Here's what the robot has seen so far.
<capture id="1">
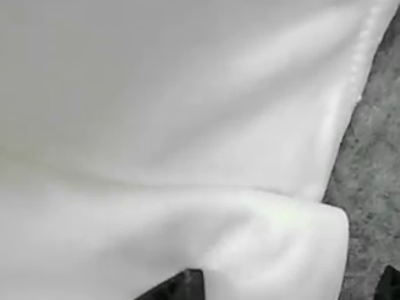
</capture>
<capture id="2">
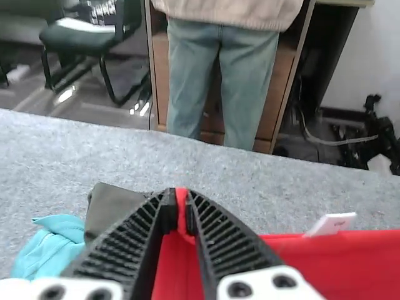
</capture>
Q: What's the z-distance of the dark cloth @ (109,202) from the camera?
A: ~26.4 cm
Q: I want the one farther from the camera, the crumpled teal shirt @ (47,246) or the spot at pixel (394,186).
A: the spot at pixel (394,186)
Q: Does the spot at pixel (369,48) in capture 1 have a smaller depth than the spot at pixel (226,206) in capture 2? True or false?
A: true
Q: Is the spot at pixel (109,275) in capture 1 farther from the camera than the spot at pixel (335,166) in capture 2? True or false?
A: false
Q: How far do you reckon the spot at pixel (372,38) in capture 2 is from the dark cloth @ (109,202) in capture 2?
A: ~147.0 cm
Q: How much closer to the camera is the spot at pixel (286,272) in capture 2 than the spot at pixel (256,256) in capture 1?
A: 6.9 cm
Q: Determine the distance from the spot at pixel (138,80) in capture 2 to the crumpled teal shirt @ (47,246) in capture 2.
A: ~160.4 cm
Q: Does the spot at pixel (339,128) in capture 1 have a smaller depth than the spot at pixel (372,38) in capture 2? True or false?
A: true
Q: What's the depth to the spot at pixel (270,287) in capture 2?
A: ~7.1 cm
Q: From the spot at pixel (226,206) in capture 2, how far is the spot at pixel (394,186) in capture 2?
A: ~22.6 cm
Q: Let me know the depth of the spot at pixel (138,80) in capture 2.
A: ~176.2 cm
